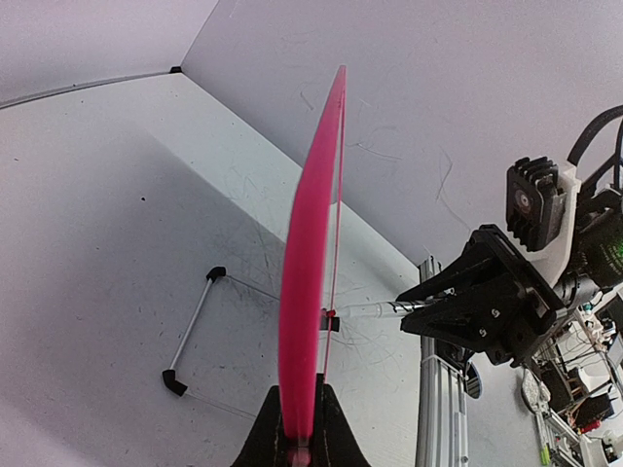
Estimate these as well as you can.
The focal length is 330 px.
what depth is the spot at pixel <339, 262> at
538 millimetres.
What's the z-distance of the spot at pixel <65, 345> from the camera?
209 millimetres.
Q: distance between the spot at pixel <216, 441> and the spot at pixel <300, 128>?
606 millimetres.
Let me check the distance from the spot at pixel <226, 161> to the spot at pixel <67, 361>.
400 millimetres.
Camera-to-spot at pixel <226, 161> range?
534 millimetres.
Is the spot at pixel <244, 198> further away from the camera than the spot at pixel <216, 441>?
Yep.
